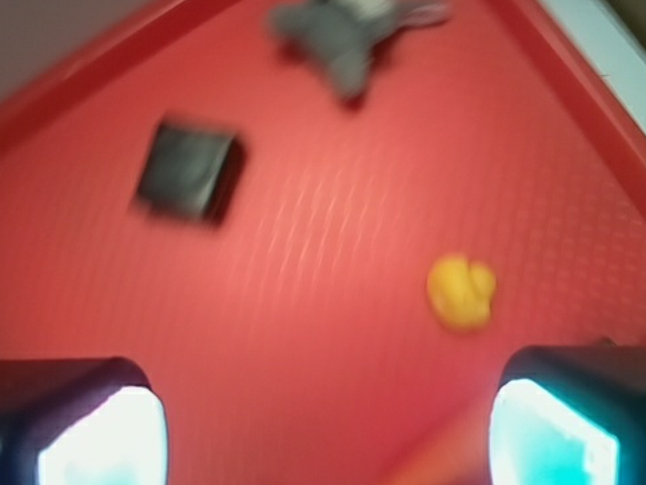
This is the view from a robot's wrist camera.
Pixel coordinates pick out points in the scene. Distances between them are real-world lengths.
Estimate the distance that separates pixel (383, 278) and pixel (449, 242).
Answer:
The Euclidean distance from pixel (383, 278) to pixel (449, 242) measures 3.7 centimetres.
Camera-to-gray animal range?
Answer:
The camera sees the gray animal at a depth of 21.8 centimetres.
